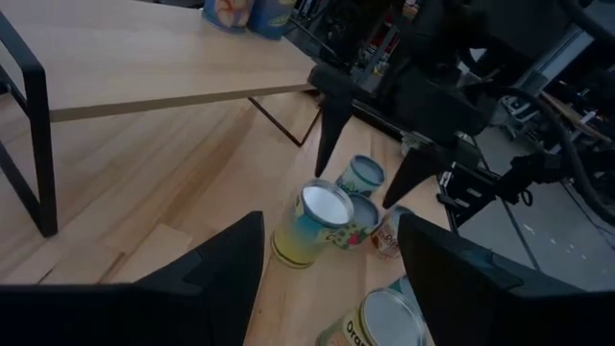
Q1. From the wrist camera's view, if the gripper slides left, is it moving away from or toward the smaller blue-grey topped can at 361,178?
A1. away from

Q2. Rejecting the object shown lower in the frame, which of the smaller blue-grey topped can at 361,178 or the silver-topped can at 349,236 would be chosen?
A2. the smaller blue-grey topped can

